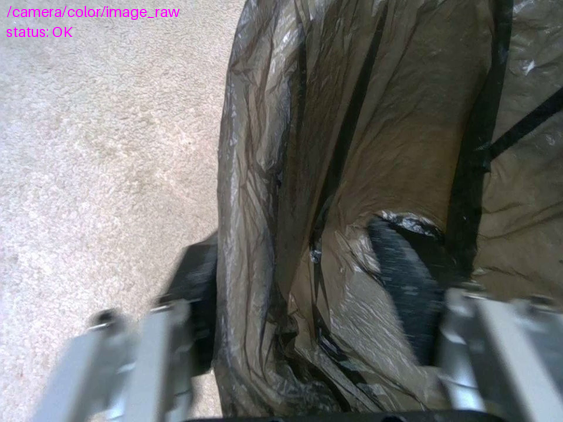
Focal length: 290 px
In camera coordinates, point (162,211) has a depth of 13.8 in.
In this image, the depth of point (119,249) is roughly 13.1 in.
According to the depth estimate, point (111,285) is 12.6 in from the camera.
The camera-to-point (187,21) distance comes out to 17.4 in.
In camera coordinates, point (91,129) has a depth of 14.7 in.
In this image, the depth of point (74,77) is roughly 15.3 in.
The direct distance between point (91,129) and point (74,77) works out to 2.7 in.
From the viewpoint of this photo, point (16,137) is 13.9 in away.
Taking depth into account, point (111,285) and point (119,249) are 1.2 in apart.
